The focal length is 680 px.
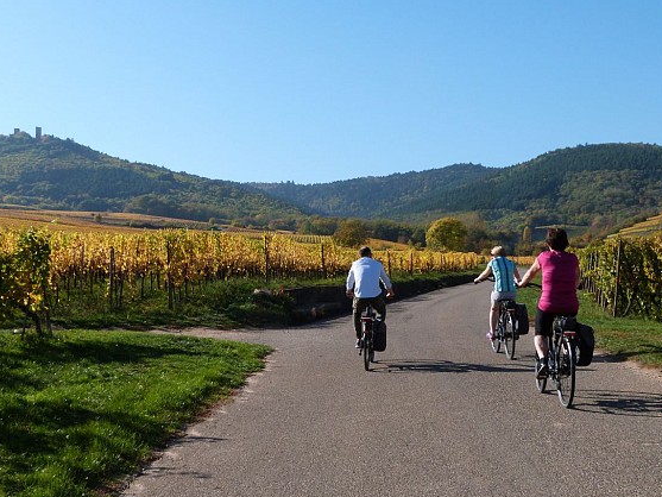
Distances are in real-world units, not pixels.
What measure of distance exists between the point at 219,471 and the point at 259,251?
28515 mm

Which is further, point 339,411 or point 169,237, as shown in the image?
point 169,237

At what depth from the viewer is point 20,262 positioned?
1323 cm

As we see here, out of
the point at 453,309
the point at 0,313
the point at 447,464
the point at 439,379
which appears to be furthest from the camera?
the point at 453,309

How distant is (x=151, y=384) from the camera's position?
9476mm

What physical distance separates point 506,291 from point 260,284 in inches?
622

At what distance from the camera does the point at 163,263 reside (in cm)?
2421

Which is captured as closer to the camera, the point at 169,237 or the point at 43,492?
the point at 43,492

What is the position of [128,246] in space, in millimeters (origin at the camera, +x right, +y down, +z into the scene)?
(-7887, -65, 26290)

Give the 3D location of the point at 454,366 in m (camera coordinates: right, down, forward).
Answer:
(2.12, 2.03, 11.74)

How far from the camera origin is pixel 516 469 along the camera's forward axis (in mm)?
5748

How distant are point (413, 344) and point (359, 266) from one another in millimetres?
3963

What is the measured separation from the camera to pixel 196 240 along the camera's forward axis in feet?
85.7

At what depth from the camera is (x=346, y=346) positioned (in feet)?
50.4

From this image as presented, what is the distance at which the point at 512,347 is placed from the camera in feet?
41.8

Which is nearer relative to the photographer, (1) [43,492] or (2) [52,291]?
(1) [43,492]

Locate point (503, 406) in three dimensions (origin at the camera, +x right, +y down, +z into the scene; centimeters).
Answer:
(208, 190, 830)

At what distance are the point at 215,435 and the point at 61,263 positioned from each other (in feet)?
64.4

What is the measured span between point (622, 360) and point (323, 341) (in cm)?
690

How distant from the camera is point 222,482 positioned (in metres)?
5.59

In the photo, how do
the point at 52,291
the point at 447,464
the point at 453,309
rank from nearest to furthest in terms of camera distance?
1. the point at 447,464
2. the point at 52,291
3. the point at 453,309

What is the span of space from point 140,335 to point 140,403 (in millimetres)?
7876

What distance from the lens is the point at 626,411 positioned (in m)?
7.90
